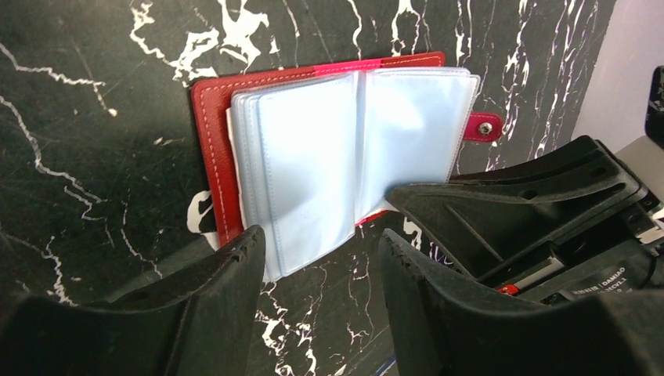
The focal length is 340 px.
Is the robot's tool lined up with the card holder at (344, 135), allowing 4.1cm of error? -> yep
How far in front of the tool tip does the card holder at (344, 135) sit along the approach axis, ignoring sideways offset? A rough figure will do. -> 5cm
